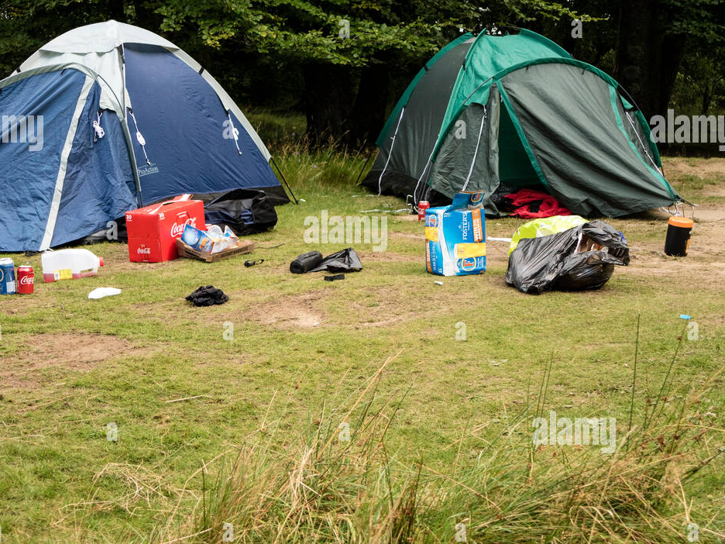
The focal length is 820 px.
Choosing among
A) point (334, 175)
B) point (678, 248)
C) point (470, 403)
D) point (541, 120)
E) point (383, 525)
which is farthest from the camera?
point (334, 175)

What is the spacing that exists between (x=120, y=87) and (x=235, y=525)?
7.21 meters

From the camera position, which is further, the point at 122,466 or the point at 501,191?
the point at 501,191

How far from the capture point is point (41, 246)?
8.07 metres

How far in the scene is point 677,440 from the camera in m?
3.22

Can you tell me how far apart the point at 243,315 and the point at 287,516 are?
10.7 feet

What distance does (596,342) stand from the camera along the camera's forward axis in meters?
5.26

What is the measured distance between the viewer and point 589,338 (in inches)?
211

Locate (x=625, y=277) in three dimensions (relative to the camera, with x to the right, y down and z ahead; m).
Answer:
(2.21, 0.04, 6.99)

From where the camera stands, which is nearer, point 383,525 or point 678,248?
point 383,525

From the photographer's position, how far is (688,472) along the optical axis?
3.21m

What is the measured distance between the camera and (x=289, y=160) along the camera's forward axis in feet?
41.0

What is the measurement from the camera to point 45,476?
3.55 metres

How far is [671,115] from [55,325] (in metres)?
17.6

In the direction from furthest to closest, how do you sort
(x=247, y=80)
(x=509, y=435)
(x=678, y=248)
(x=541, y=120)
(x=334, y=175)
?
(x=247, y=80) > (x=334, y=175) > (x=541, y=120) > (x=678, y=248) > (x=509, y=435)

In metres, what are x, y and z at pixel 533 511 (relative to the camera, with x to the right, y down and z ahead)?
(0.59, 0.83, 2.86)

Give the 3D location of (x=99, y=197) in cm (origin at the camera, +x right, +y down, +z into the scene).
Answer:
(-280, -80, 872)

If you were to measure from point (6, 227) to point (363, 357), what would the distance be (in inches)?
192

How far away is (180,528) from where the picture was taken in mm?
2827

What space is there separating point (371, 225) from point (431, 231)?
8.41 ft

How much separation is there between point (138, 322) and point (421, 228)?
4439 millimetres

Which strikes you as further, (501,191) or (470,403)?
(501,191)

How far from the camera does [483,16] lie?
49.0 feet
